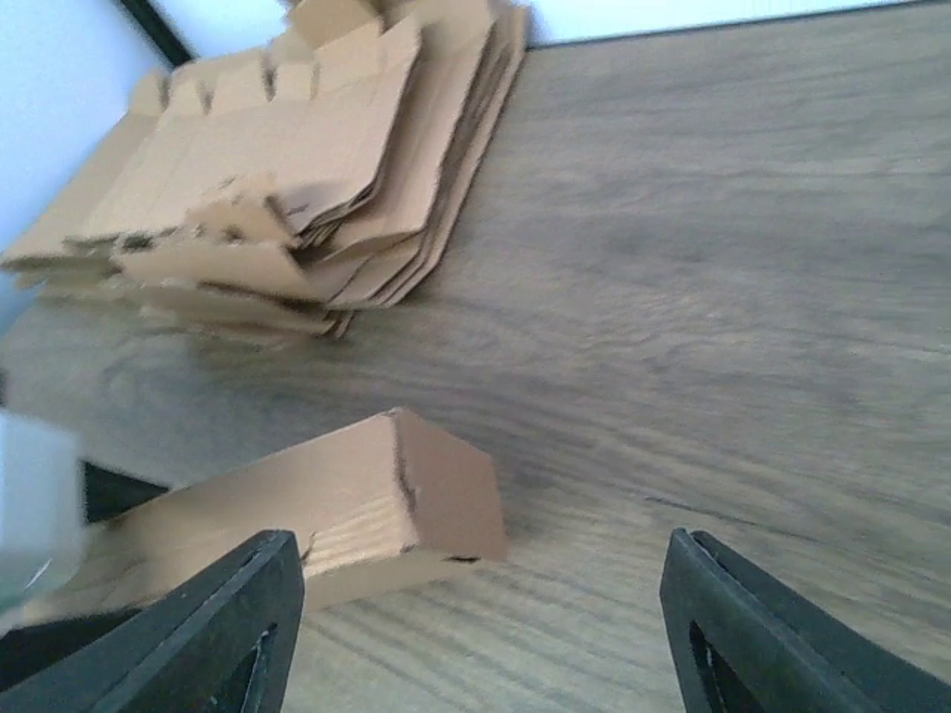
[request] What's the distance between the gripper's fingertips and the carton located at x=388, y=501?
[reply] 104 millimetres
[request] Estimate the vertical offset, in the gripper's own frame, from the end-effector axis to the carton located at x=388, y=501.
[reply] 54 millimetres down
